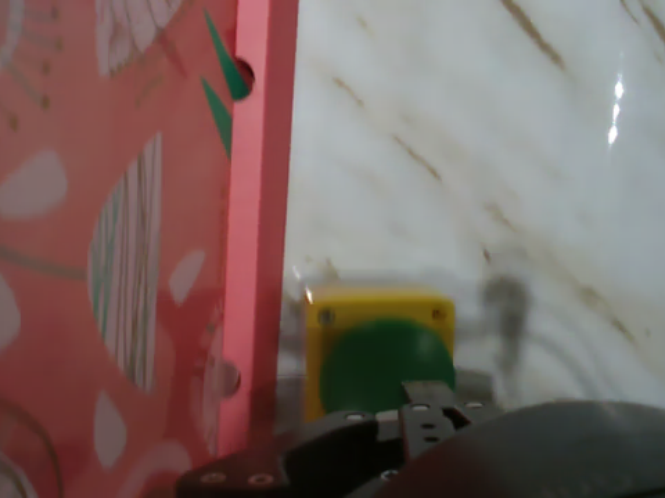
Query: Taking 80 cm as the threshold, is the point at column 263, row 318 beyond it from the camera? (yes/no)
Result: No.
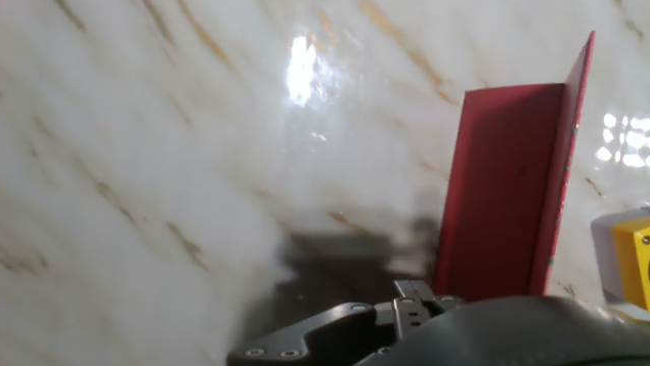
Query: Taking 30 cm as the threshold, is the point at column 436, row 186 beyond it from the camera? (yes/no)
Result: Yes.
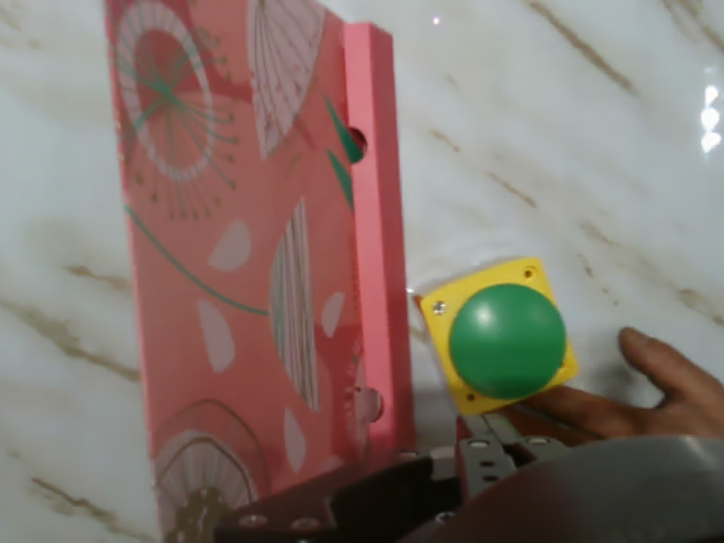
Query: Taking 60 cm as the threshold, is the point at column 285, row 169 beyond it from the camera? (yes/no)
Result: No.
